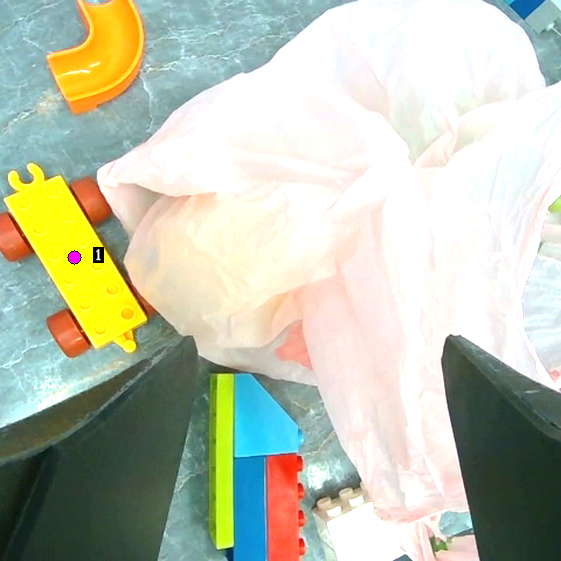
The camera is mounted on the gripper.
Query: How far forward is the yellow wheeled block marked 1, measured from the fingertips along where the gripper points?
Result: ~4.2 inches.
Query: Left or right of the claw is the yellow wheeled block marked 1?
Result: Left.
